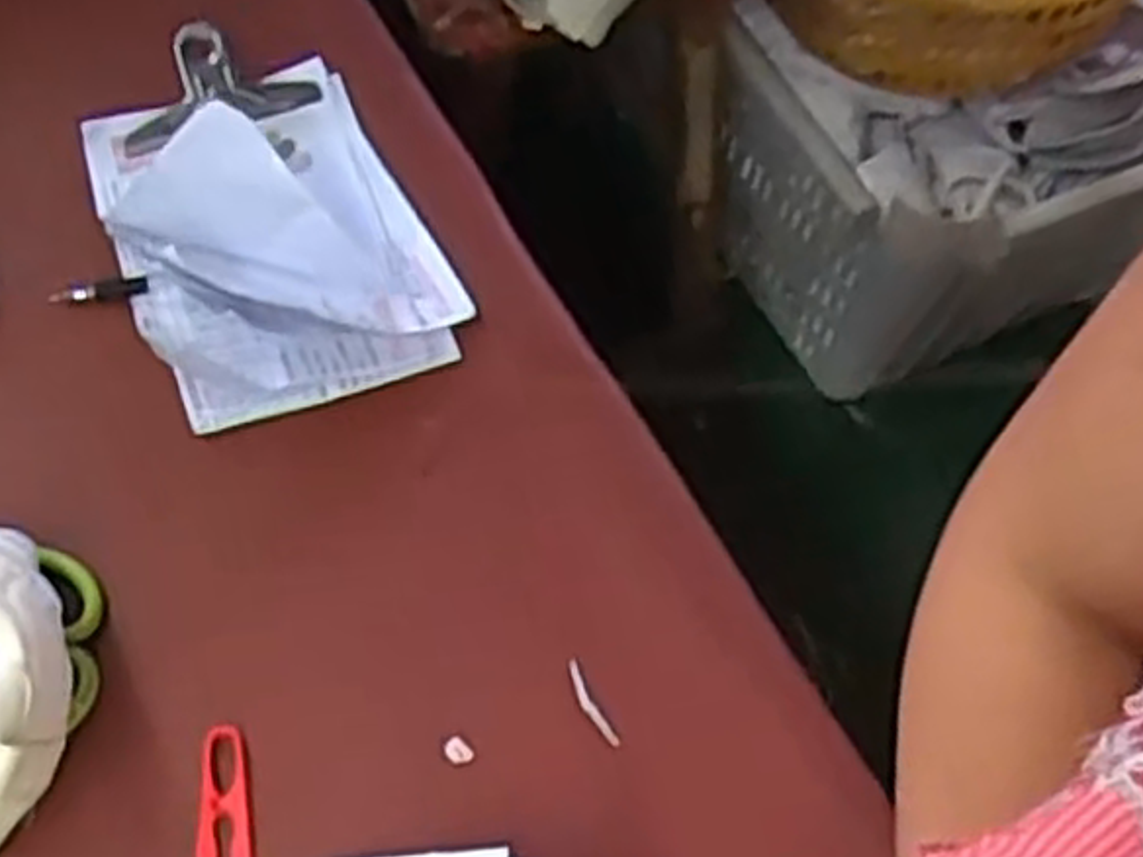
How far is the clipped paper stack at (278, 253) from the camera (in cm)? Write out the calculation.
Edges: (179, 27), (375, 390)
Real span: about 22.5 cm
Apparent span = sqrt((375 - 179)^2 + (390 - 27)^2) = 413 px
Focal length: about 1380 px
Depth = focal length * real span / apparent span = 1380 * 22.5 / 413 = 75.2 cm
